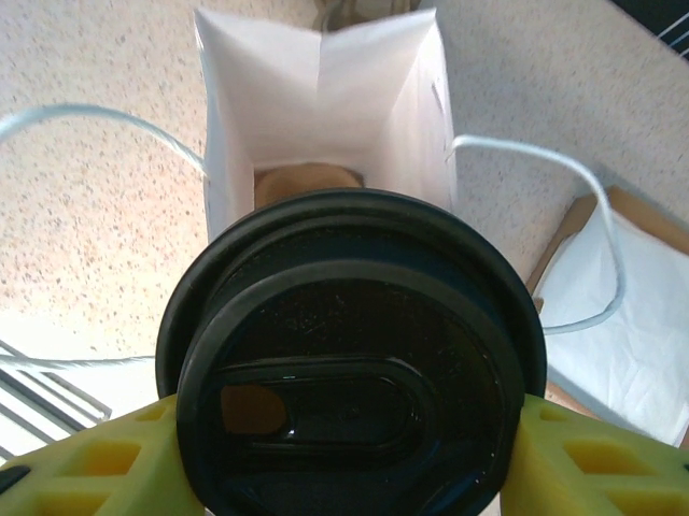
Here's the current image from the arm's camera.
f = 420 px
In this picture, how far from the camera is the spot at pixel (265, 356) in centimetres? Round it. Write numbers in words.
Answer:
eight centimetres
Estimate the distance between the camera and the spot at pixel (72, 45). (Unit: centimetres) Round it. Write numbers in words.
Answer:
forty-three centimetres
How far away from the viewer does the spot at pixel (461, 163) sit in centimetres? Round it. Write numbers in words.
Answer:
forty-seven centimetres
How much is the distance from the spot at pixel (265, 356) to the spot at pixel (461, 163) in centimetres? Round it. Write numbers in words.
Answer:
forty-three centimetres
Checking: how far is the spot at pixel (331, 382) from the spot at pixel (606, 175) in centimetres? Round it. Write numbers in words.
Answer:
fifty-three centimetres
Tell me how far into the scene the spot at pixel (593, 80) sits, measured from the camera. (Unit: centimetres) Round it. Write numbers in words.
Answer:
fifty centimetres
From where the camera sits, does the spot at pixel (606, 175) lie nearer than the spot at pixel (331, 382)? Reply YES or NO.
Answer:
NO
